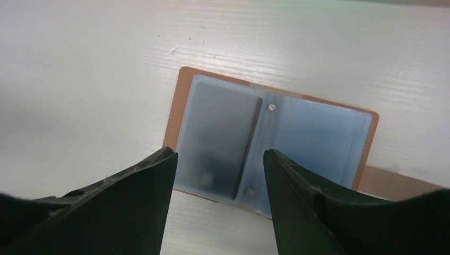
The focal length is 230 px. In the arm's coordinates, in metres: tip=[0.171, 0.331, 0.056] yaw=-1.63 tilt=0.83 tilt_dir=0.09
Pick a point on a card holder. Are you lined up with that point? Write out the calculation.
Card holder: pixel (244, 119)
Where the gripper would land if it went straight down: (227, 146)
Error right in the picture ≈ 0.014 m
Error up in the picture ≈ 0.022 m
Picture right, in the arm's axes = (cos(yaw), sin(yaw)) = (cos(-1.63), sin(-1.63)) = (-0.059, -0.998)
Picture up, in the arm's axes = (-sin(yaw), cos(yaw)) = (0.998, -0.059)
Move = error right × picture right + error up × picture up = 0.014 × (-0.059, -0.998) + 0.022 × (0.998, -0.059) = (0.021, -0.015) m
Target = tip + move = (0.171, 0.331) + (0.021, -0.015) = (0.192, 0.316) m
Length of the move = √(0.021² + (-0.015)²) = 0.026 m
Lined up (within 0.02 m)? 0.026 ≥ 0.02, so no
